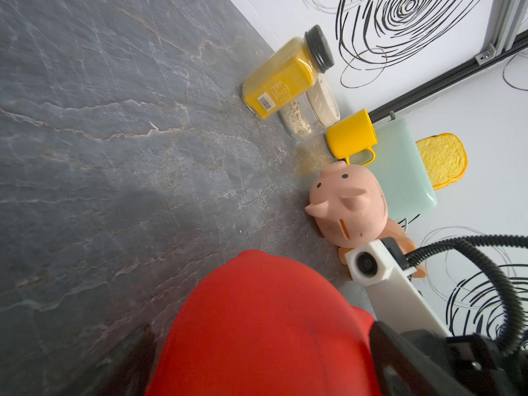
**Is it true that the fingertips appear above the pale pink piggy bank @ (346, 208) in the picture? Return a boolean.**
false

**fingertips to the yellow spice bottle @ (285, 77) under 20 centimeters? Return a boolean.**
false

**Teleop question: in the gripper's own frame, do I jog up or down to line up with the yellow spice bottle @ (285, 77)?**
up

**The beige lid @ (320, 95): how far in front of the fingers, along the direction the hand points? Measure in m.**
0.282

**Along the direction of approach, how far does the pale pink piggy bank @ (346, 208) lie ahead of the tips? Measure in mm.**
187

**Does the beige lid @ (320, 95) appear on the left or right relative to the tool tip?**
right

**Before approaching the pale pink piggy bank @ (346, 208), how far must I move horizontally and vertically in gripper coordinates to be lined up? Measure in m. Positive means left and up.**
-0.111, -0.049

